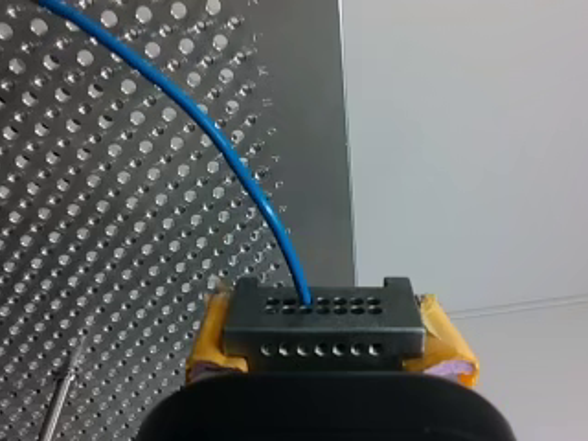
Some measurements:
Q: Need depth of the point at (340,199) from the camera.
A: Depth: 39.8 centimeters.
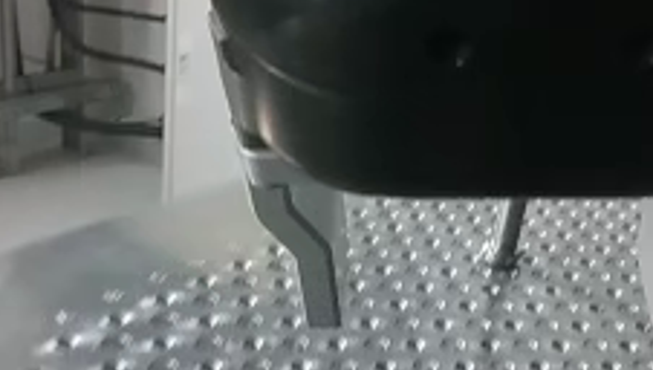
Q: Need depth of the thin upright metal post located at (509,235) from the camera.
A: Depth: 36.9 centimeters.
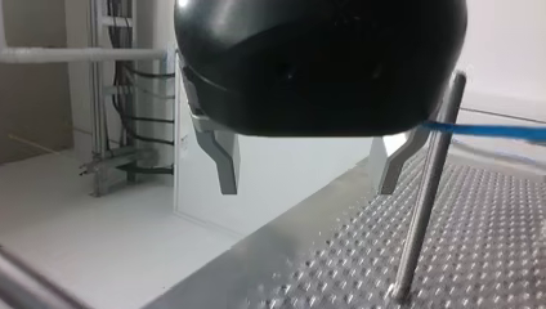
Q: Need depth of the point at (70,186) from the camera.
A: Depth: 195.7 centimeters.
